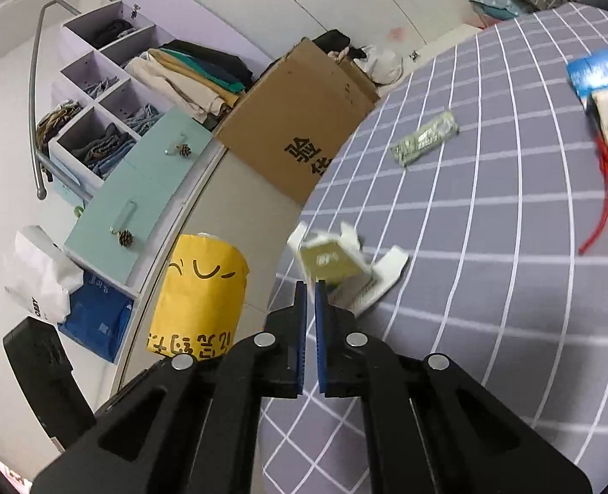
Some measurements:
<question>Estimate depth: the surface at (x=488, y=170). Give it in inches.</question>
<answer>5.4 inches</answer>
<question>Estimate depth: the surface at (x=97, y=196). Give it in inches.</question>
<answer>24.8 inches</answer>
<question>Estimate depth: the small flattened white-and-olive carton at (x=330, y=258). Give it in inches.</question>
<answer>6.7 inches</answer>
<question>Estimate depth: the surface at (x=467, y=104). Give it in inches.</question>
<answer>6.9 inches</answer>
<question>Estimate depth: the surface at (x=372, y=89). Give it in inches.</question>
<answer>39.7 inches</answer>
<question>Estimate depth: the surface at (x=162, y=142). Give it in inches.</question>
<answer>33.0 inches</answer>
